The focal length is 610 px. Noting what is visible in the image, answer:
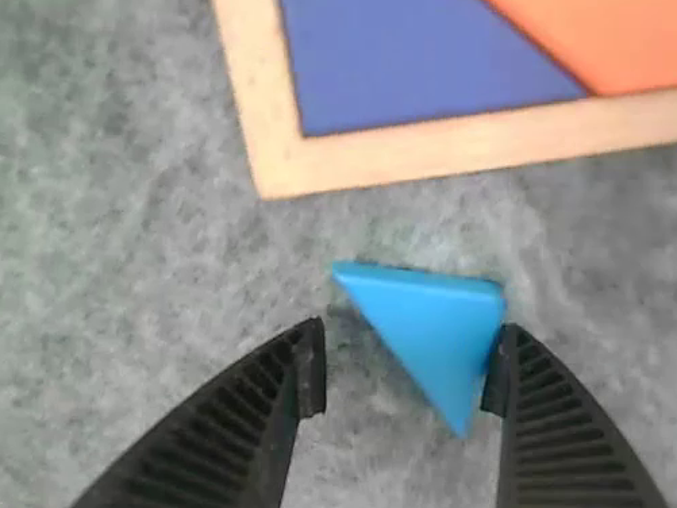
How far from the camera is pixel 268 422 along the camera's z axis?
0.10 metres

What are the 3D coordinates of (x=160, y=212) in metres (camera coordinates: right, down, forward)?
(-0.034, -0.008, 0.118)

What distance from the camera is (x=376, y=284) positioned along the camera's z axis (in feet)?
0.38

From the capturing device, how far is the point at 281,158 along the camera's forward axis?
4.26 inches

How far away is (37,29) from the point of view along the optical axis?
0.11 m

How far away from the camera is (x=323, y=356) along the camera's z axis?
0.397ft

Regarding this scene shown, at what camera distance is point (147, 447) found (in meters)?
0.09

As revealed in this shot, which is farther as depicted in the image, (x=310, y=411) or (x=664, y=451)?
(x=664, y=451)

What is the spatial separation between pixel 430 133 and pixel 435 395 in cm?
5.3

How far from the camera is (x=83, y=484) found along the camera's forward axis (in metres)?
0.14

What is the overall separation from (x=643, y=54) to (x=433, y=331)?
0.06 m

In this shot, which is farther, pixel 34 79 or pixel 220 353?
pixel 220 353

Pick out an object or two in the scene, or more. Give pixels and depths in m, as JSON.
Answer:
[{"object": "small light blue triangle", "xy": [430, 330], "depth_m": 0.119}]

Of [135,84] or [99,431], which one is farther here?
[99,431]

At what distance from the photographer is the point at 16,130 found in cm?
11.2

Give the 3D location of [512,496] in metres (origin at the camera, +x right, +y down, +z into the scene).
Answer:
(0.024, 0.033, 0.082)
